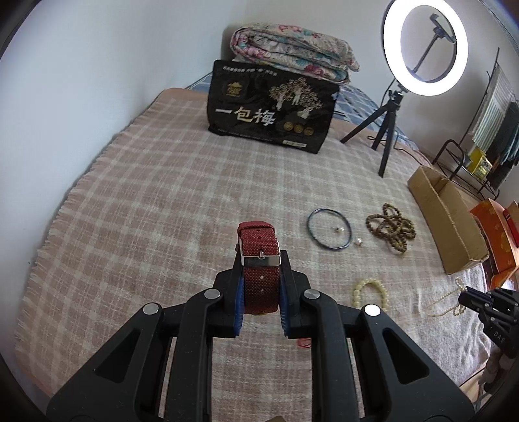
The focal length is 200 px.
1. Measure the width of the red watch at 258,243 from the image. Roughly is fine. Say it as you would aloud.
Two centimetres.
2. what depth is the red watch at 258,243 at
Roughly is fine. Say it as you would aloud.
Eleven centimetres.
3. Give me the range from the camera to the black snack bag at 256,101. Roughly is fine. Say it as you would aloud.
Thirty-four centimetres.
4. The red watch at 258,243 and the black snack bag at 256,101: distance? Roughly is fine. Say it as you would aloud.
Thirty-one centimetres.
